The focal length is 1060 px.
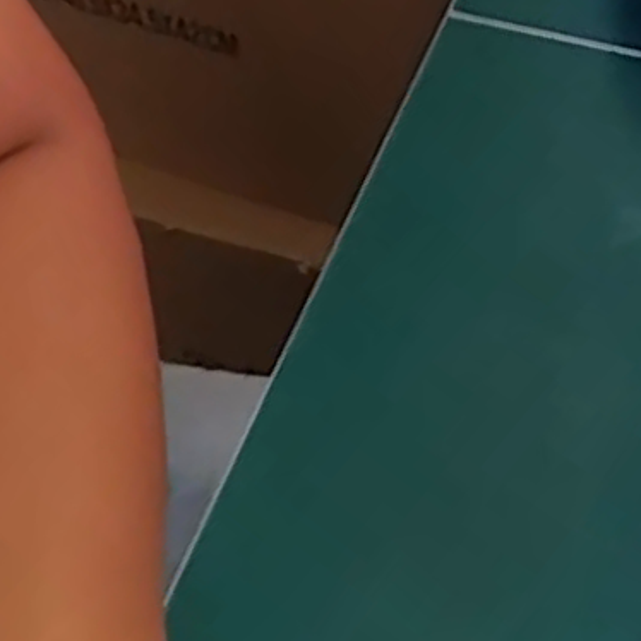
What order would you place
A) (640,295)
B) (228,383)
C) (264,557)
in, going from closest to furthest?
(264,557) < (640,295) < (228,383)

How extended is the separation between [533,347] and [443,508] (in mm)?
63

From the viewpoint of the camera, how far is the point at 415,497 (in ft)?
1.090

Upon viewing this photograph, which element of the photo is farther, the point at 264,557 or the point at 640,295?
the point at 640,295

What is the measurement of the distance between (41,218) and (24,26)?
0.196 ft

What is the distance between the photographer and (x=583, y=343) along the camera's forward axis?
348mm

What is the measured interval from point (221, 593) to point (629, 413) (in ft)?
0.456

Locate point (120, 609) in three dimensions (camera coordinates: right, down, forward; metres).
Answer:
(-0.047, 0.069, 0.257)

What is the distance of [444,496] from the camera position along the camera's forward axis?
0.330 m

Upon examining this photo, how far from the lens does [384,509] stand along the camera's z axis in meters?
0.329

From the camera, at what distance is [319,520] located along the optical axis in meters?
0.324

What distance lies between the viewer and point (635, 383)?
1.110 ft

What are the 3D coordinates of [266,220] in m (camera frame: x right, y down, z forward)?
(-0.037, -0.070, 0.749)

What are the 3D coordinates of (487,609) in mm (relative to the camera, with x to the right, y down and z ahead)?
(49, 84, 308)

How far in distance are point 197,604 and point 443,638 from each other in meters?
0.070

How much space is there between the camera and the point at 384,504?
0.331 metres

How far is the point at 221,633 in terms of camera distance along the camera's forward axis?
29.1 cm

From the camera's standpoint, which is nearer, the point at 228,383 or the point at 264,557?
the point at 264,557

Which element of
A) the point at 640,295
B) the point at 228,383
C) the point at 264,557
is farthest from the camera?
the point at 228,383

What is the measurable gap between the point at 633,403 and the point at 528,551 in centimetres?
5.9

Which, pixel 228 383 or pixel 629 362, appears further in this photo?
pixel 228 383

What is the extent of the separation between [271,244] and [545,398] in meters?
0.439

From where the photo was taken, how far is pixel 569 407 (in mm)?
339
